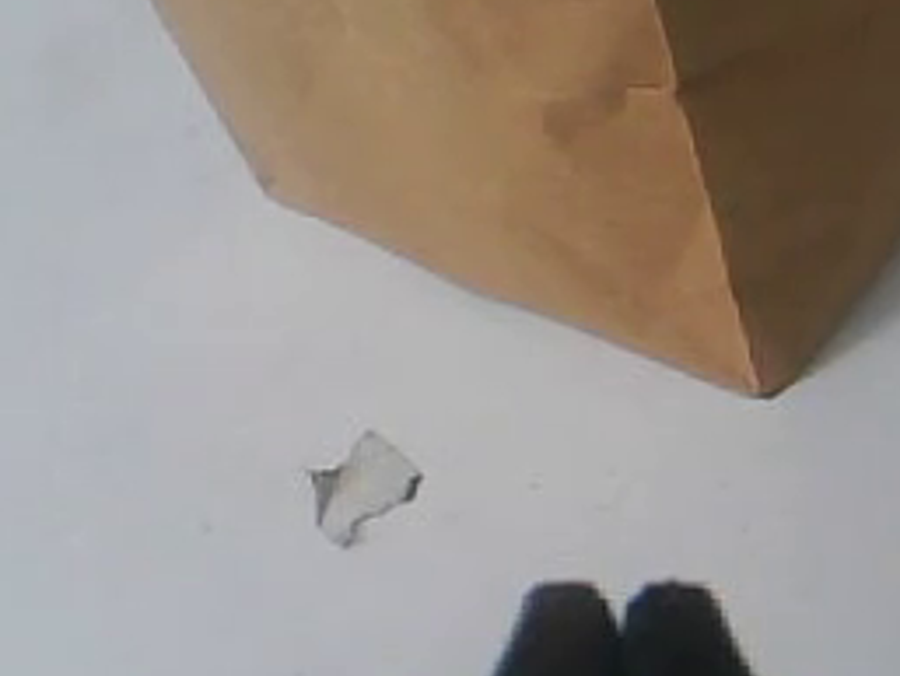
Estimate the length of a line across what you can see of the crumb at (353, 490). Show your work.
Real span ≈ 2.1 cm
Opposite edges: (315, 519), (405, 452)
Span in pixels = √((405 − 315)² + (519 − 452)²) = 112 px
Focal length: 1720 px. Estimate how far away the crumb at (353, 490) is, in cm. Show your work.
Depth = focal length × real span / span in pixels = 1720 × 2.1 / 112 = 32.2 cm
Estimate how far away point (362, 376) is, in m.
0.342
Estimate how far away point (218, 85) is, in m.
0.354
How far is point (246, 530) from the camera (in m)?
0.321
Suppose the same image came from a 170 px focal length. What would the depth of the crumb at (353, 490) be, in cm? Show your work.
Depth = focal length × real span / span in pixels = 170 × 2.1 / 112 = 3.2 cm
